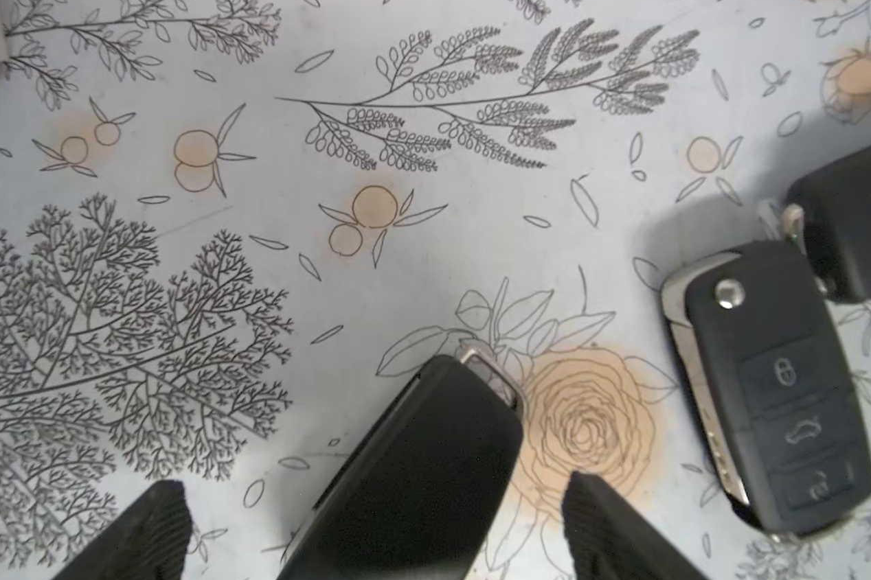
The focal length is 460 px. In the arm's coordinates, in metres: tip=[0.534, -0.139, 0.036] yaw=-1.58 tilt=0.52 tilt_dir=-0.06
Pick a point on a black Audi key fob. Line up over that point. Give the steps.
Black Audi key fob: at (404, 482)
Going straight down, the gripper lands at: (368, 493)
Error right in the image: about 0.008 m
Error up in the image: about 0.001 m
Image right, in the arm's axes = (cos(yaw), sin(yaw)) = (cos(-1.58), sin(-1.58)) = (-0.009, -1.000)
Image up, in the arm's axes = (-sin(yaw), cos(yaw)) = (1.000, -0.009)
Move = error right * image right + error up * image up = 0.008 * (-0.009, -1.000) + 0.001 * (1.000, -0.009) = (0.001, -0.008) m
New position = tip + move = (0.534, -0.139) + (0.001, -0.008) = (0.535, -0.147) m
Distance to move = sqrt(0.001^2 + (-0.008)^2) = 0.008 m
Already lined up (within 0.02 m)? 0.008 < 0.02, so yes
